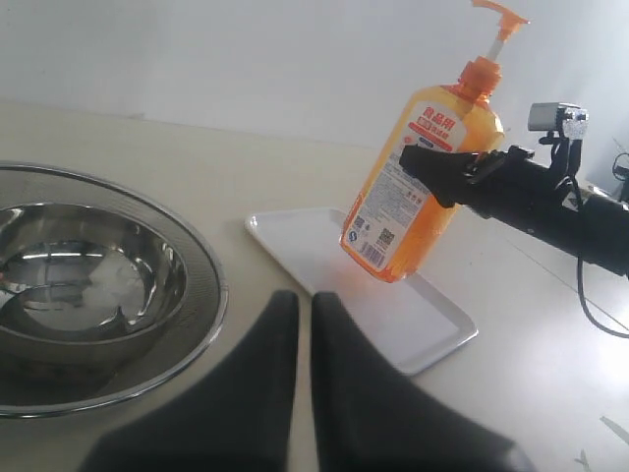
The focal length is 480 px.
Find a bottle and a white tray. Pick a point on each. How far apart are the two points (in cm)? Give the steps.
Bottle: pixel (394, 223), depth ≈ 44.6 cm
White tray: pixel (411, 324), depth ≈ 51.4 cm
Difference across the image ≈ 11.1 cm
Depth difference = 51.4 − 44.6 = 6.8 cm
Straight-line distance = √(difference across the image² + depth difference²) = √(11.1² + 6.8²) = 13.0 cm
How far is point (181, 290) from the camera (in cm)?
30.9
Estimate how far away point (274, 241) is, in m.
0.552
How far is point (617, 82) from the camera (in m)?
1.336
